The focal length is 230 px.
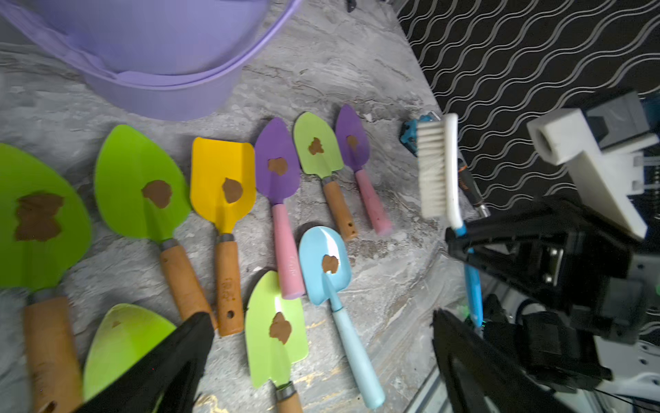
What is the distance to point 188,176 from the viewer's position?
25.5cm

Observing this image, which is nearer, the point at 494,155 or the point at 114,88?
the point at 114,88

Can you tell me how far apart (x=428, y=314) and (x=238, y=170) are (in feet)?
1.197

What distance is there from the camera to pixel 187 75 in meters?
0.174

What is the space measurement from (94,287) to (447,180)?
0.307 m

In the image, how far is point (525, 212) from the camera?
19.6 centimetres

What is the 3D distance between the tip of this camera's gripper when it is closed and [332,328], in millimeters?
222

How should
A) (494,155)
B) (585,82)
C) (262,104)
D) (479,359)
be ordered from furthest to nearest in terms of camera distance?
(494,155), (585,82), (262,104), (479,359)

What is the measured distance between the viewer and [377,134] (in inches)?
17.81

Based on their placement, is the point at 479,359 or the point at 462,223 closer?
the point at 479,359

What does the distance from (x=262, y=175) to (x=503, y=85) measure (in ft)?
1.971

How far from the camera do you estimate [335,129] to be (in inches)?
15.57

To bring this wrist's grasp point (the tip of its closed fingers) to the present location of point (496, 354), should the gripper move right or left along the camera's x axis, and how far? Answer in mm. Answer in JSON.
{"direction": "right", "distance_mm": 50}

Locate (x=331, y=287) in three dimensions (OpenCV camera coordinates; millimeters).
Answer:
(8, 110, 297)

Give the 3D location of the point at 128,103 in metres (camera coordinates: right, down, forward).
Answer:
(-0.193, -0.085, 0.225)

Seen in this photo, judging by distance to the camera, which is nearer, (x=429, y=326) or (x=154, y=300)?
(x=154, y=300)

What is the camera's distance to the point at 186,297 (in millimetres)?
200

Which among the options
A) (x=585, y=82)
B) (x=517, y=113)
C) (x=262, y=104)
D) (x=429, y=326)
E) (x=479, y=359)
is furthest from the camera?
(x=517, y=113)

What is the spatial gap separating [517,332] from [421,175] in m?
0.351

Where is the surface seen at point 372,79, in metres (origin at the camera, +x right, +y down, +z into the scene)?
(0.101, -0.234, 0.497)

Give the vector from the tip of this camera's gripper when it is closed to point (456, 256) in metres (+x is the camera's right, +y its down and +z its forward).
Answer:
(0.123, 0.003, 0.120)

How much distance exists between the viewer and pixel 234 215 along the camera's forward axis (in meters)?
0.263

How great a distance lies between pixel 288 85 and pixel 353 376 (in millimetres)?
396

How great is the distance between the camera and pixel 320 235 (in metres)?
0.305

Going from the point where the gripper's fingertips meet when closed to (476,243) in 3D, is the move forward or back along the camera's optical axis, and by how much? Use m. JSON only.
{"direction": "forward", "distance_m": 0.109}

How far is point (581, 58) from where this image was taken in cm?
44.1

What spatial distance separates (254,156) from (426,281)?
34.5 cm
